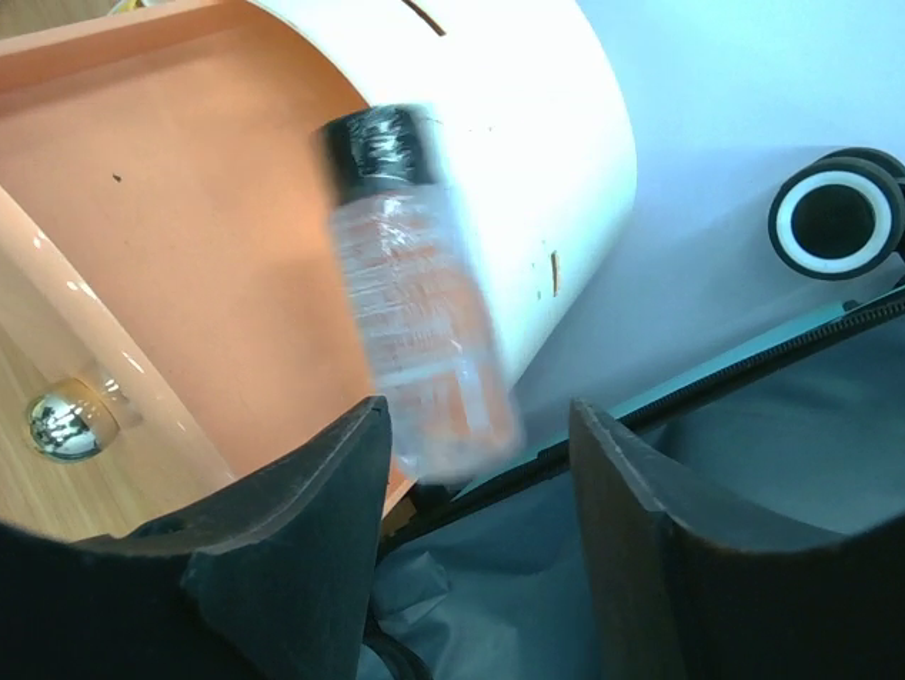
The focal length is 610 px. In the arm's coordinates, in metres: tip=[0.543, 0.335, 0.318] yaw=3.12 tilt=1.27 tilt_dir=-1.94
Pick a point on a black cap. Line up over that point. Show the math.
Black cap: pixel (378, 149)
Spot straight below the gripper: (247, 438)
Offset right in the picture: about -0.011 m (measured in the arm's xy plane; from this camera angle, the point appears right of the landing spot)
Offset up in the picture: about 0.077 m
Picture right, in the arm's axes = (cos(yaw), sin(yaw)) = (cos(3.12), sin(3.12)) = (-1.000, 0.022)
Picture up, in the arm's axes = (-sin(yaw), cos(yaw)) = (-0.022, -1.000)
Move = offset right * picture right + offset up * picture up = -0.011 * (-1.000, 0.022) + 0.077 * (-0.022, -1.000) = (0.009, -0.077) m
Goal = tip + move = (0.543, 0.335) + (0.009, -0.077) = (0.552, 0.258) m
Distance to move = sqrt(0.009^2 + (-0.077)^2) = 0.078 m
Lined up already (within 0.02 m)? 0.078 >= 0.02, so no
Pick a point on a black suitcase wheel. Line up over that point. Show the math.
Black suitcase wheel: pixel (838, 217)
Spot straight below the gripper: (247, 438)
Offset right in the picture: about 0.182 m
Offset up in the picture: about 0.098 m
Picture right, in the arm's axes = (cos(yaw), sin(yaw)) = (cos(3.12), sin(3.12)) = (-1.000, 0.022)
Picture up, in the arm's axes = (-sin(yaw), cos(yaw)) = (-0.022, -1.000)
Move = offset right * picture right + offset up * picture up = 0.182 * (-1.000, 0.022) + 0.098 * (-0.022, -1.000) = (-0.184, -0.094) m
Goal = tip + move = (0.543, 0.335) + (-0.184, -0.094) = (0.359, 0.241) m
Distance to move = sqrt((-0.184)^2 + (-0.094)^2) = 0.207 m
Lined up already (within 0.02 m)? 0.207 >= 0.02, so no
